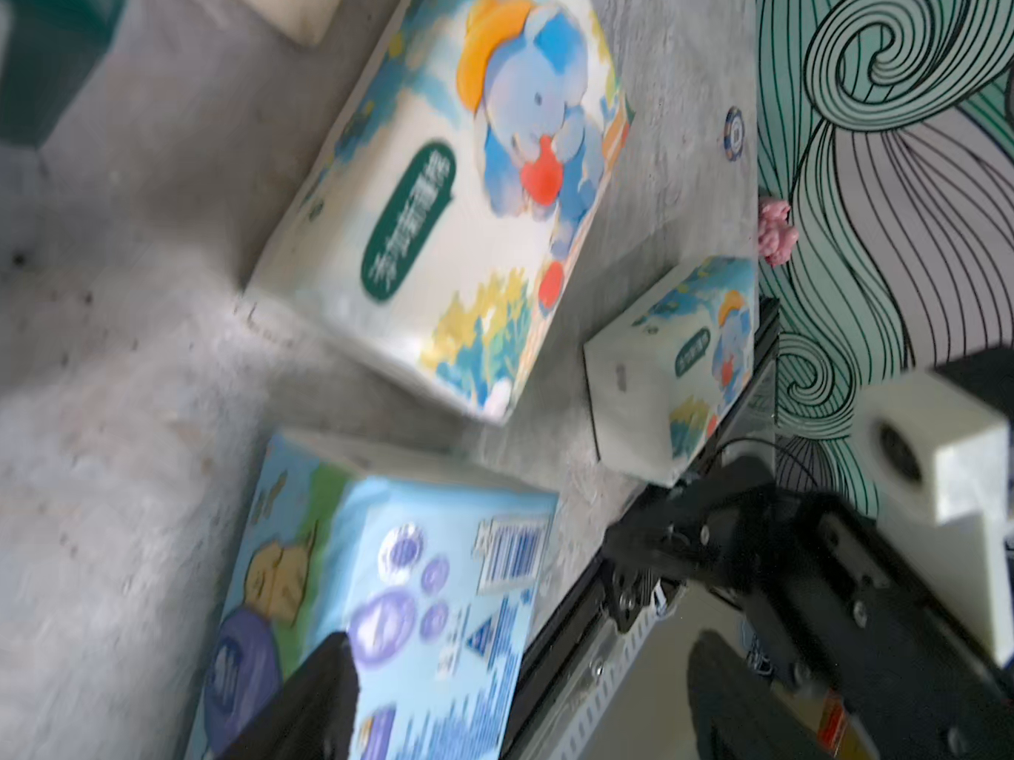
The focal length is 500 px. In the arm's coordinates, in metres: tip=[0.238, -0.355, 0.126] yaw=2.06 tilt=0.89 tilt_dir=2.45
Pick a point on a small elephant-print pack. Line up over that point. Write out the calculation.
Small elephant-print pack: pixel (675, 365)
Going straight down, the gripper lands at: (339, 527)
Offset right in the picture ≈ 0.191 m
Offset up in the picture ≈ 0.018 m
Picture right, in the arm's axes = (cos(yaw), sin(yaw)) = (cos(2.06), sin(2.06)) = (-0.470, 0.883)
Picture up, in the arm's axes = (-sin(yaw), cos(yaw)) = (-0.883, -0.470)
Move = offset right × picture right + offset up × picture up = 0.191 × (-0.470, 0.883) + 0.018 × (-0.883, -0.470) = (-0.106, 0.160) m
Goal = tip + move = (0.238, -0.355) + (-0.106, 0.160) = (0.132, -0.195) m
Length of the move = √((-0.106)² + 0.160²) = 0.192 m
Lined up to begin with (within 0.02 m)? 0.192 ≥ 0.02, so no
